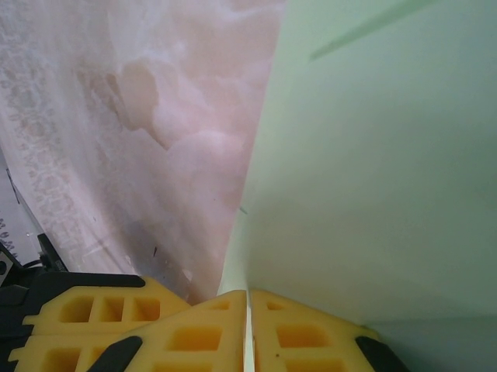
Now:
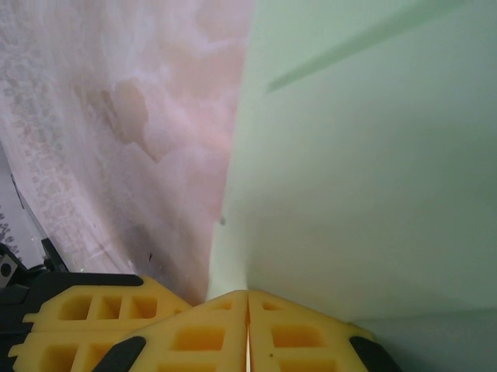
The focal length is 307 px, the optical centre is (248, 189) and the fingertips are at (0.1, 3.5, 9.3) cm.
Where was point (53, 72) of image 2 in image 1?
[55, 57]
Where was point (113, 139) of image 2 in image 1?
[118, 126]
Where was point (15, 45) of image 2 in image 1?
[14, 35]
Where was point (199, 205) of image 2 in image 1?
[213, 195]
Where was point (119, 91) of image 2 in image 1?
[126, 73]
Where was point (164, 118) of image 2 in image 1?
[176, 100]
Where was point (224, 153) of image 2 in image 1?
[245, 136]
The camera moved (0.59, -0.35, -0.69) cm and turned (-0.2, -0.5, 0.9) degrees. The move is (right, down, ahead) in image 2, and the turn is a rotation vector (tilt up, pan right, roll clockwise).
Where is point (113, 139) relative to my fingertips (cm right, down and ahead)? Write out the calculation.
Same point in image 1: (118, 126)
Lens distortion: small
Corrected for the turn = (118, 126) rotated by (0.2, 0.5, -0.9) degrees = (120, 127)
Disparity in y = 127 - 139 = -12 px
Pixels from centre = 127 - 189 = -62 px
Depth = (focal length * move down - pixels from centre * move ahead) / disparity = (307 * (-0.35) - (-62) * (-0.69)) / (-12) = (-107.45 - 42.78) / (-12) = -150.23 / (-12) = 12.5 cm
Right of the camera = (x - centre x) * depth / focal length = (113 - 248) * 12.5 / 307 = -5.5 cm
Down from the camera = (y - centre y) * depth / focal length = (139 - 189) * 12.5 / 307 = -2.0 cm
Offset = (right, down, depth) - fingertips = (-5.5, -2.0, 12.5) - (0.1, 3.5, 9.3) = (-5.6, -5.5, 3.2) cm
Would the fingertips close on that exact spot? no
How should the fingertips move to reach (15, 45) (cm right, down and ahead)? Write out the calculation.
Same point in image 1: (14, 35)
Lens distortion: small
Corrected for the turn = (14, 35) rotated by (0.2, 0.5, -0.9) degrees = (15, 38)
Disparity in y = 38 - 45 = -7 px, too small to triangulate
Depth by eye ~ 20.7 cm
Right of the camera ~ -15.9 cm
Down from the camera ~ -9.9 cm
Offset = (right, down, depth) - fingertips = (-15.9, -9.9, 20.7) - (0.1, 3.5, 9.3) = (-16.0, -13.4, 11.4) cm
Would the fingertips close on that exact spot? no
